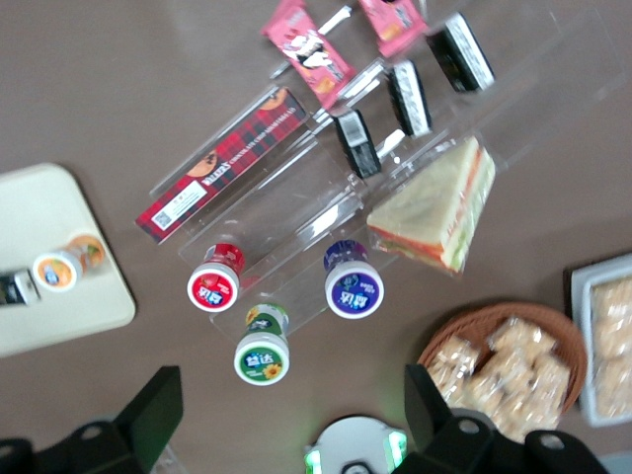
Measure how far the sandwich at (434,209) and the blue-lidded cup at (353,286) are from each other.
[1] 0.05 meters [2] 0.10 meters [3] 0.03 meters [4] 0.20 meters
[2] 0.10 meters
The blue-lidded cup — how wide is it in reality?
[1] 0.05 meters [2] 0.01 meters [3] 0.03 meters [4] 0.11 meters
[1] 0.05 meters
